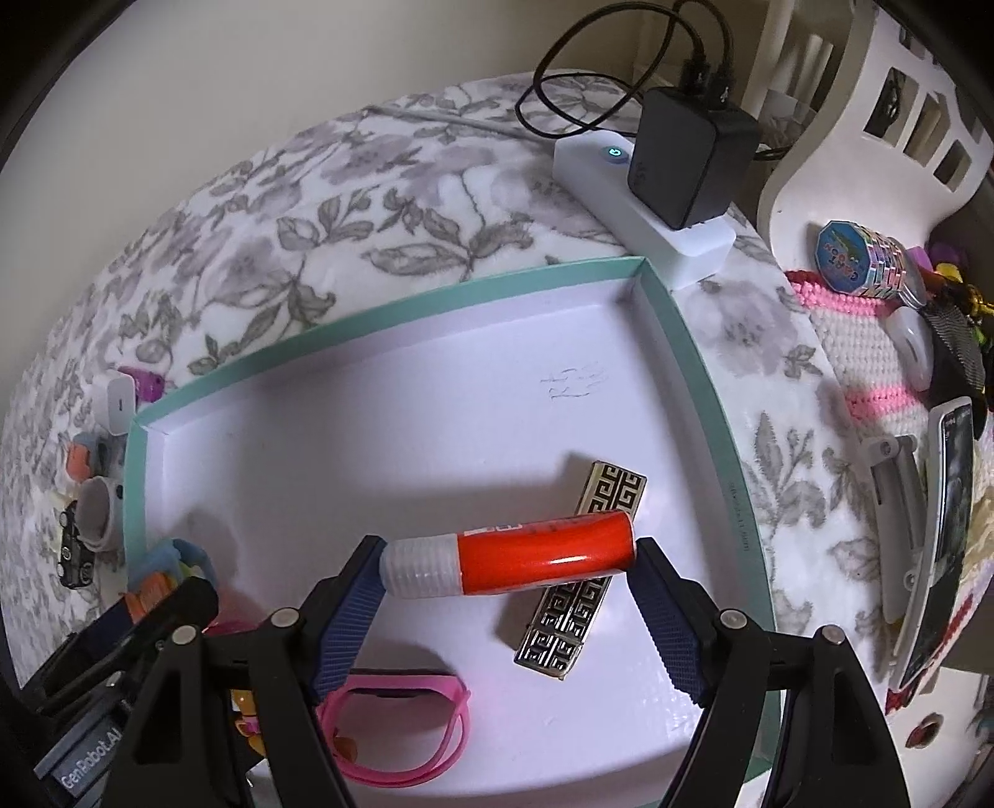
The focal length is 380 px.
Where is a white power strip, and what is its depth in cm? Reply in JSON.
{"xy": [591, 161], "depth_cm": 17.1}
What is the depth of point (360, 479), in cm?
15.5
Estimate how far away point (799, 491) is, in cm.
14.2
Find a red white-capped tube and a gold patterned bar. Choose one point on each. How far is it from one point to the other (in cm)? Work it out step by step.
Red white-capped tube: pixel (591, 545), depth ≈ 10.3 cm
Gold patterned bar: pixel (564, 615), depth ≈ 12.1 cm
Offset across the image ≈ 3.1 cm
Depth offset = 12.1 - 10.3 = 1.8 cm
Distance = √(offset across the image² + depth offset²) = √(3.1² + 1.8²) = 3.6 cm
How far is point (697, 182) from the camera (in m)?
0.12
